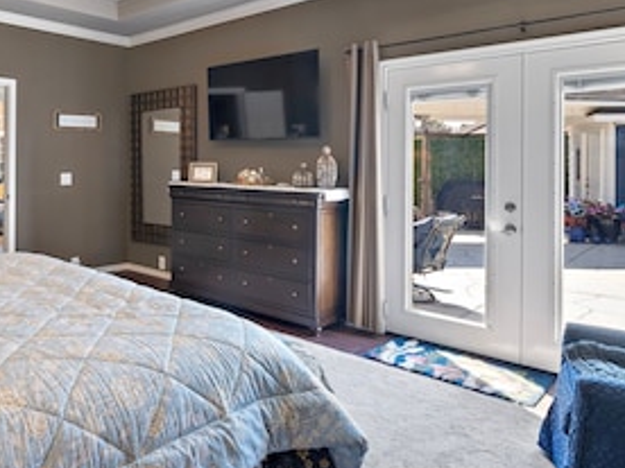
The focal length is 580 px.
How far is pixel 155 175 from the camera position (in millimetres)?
5856

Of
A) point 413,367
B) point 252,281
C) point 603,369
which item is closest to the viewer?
point 603,369

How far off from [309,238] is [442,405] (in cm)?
142

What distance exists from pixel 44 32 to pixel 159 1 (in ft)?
4.17

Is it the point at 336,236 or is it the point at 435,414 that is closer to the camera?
the point at 435,414

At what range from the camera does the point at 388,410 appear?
3232 mm

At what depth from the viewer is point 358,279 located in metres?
4.48

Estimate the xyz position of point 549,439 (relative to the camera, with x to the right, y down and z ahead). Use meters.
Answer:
(0.93, 0.83, 2.92)

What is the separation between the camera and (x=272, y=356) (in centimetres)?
180

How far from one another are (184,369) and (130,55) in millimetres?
5161

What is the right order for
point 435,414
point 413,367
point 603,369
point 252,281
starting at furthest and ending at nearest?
point 252,281 > point 413,367 > point 435,414 > point 603,369

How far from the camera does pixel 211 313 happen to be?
6.54 feet

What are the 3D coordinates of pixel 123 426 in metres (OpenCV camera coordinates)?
(-0.44, 0.43, 1.32)

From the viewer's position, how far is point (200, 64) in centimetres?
531

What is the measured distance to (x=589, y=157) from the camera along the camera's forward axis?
374 cm

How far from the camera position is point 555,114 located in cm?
376

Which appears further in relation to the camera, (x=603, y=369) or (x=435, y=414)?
(x=435, y=414)

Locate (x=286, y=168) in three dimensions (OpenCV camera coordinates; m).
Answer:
(-0.26, -0.56, 4.92)

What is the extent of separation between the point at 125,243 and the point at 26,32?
245 cm

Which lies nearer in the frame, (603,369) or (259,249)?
(603,369)

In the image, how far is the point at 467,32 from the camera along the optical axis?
13.1ft

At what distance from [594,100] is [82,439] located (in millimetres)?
3416

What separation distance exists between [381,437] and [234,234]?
6.98 ft
